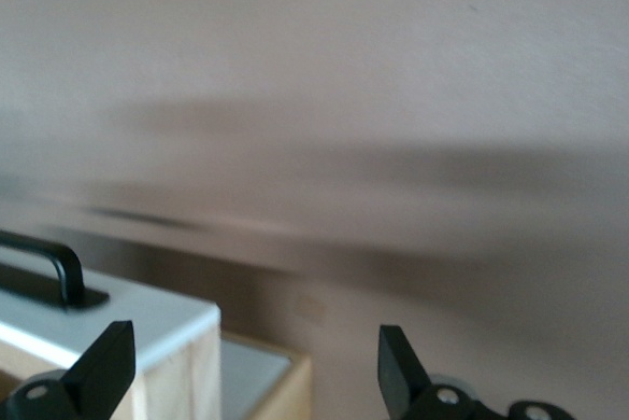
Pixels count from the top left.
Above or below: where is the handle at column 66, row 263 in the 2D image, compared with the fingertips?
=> above
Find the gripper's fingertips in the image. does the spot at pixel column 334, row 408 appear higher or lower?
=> lower
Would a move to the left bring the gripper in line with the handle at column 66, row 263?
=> yep
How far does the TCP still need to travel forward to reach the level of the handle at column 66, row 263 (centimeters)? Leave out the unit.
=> 10
